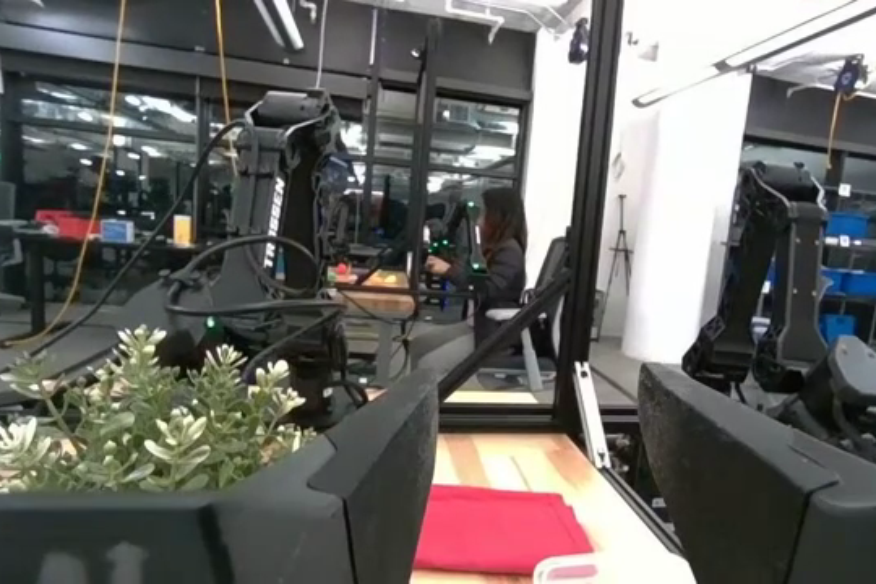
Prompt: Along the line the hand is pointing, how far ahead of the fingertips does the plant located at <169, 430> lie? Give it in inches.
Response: About 1.8 in.

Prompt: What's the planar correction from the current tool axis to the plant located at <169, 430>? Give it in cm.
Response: 11.2 cm to the left / 4.2 cm down.

